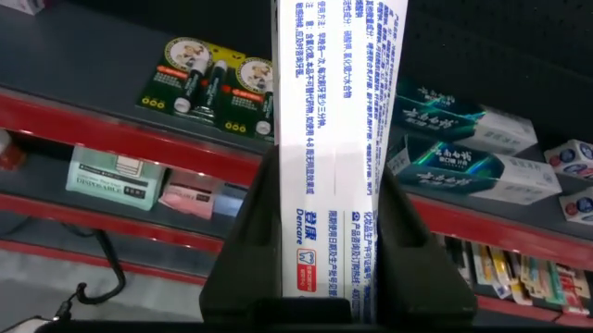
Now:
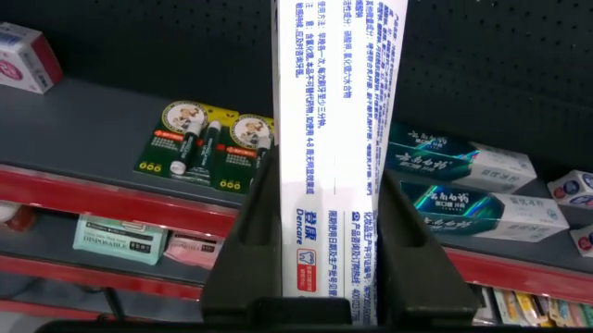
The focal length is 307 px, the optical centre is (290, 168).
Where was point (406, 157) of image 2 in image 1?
[413, 113]
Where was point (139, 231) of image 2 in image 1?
[134, 176]
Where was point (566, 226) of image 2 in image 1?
[559, 190]
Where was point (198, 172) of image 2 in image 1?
[203, 112]
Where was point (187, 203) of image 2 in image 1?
[191, 141]
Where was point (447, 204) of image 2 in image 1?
[451, 161]
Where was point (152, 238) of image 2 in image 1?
[147, 184]
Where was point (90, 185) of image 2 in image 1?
[90, 116]
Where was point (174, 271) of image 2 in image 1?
[168, 218]
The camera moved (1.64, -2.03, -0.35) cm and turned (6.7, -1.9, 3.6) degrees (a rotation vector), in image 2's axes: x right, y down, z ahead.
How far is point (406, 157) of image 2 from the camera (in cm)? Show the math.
In image 1: (413, 113)
Lens distortion: small
Without the rotation = (413, 113) rotated by (-6.7, 1.9, -3.6) degrees = (420, 141)
Parallax in y = 141 − 157 = -16 px
Pixels from centre = 141 − 168 = -27 px
Depth = (focal length × move down − pixels from centre × move ahead) ÷ parallax = (307 × (-2.03) − (-27) × (-0.35)) ÷ (-16) = (-623.21 − 9.45) ÷ (-16) = -632.66 ÷ (-16) = 39.5 cm
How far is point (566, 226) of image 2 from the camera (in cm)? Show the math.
In image 1: (559, 190)
Lens distortion: small
Without the rotation = (559, 190) rotated by (-6.7, 1.9, -3.6) degrees = (583, 210)
Parallax in x = 583 − 566 = 17 px
Pixels from centre = 583 − 290 = 293 px
Depth = (focal length × move right − pixels from centre × move ahead) ÷ parallax = (307 × 1.64 − 293 × (-0.35)) ÷ 17 = (503.48 − (-102.55)) ÷ 17 = 606.03 ÷ 17 = 35.6 cm
